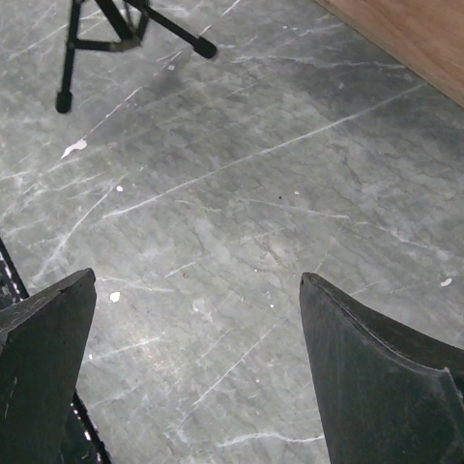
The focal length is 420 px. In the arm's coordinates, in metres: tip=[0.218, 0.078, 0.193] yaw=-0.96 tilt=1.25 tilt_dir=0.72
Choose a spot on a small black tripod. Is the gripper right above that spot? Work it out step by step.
Small black tripod: at (204, 48)
Going straight down, the gripper lands at: (283, 338)
Offset right in the picture ≈ -0.062 m
Offset up in the picture ≈ 0.293 m
Picture right, in the arm's axes = (cos(yaw), sin(yaw)) = (cos(-0.96), sin(-0.96)) = (0.574, -0.819)
Picture up, in the arm's axes = (-sin(yaw), cos(yaw)) = (0.819, 0.574)
Move = offset right · picture right + offset up · picture up = -0.062 · (0.574, -0.819) + 0.293 · (0.819, 0.574) = (0.204, 0.219) m
Target = tip + move = (0.218, 0.078) + (0.204, 0.219) = (0.422, 0.297) m
Distance to move = √(0.204² + 0.219²) = 0.299 m
Lined up (within 0.02 m)? 0.299 ≥ 0.02, so no
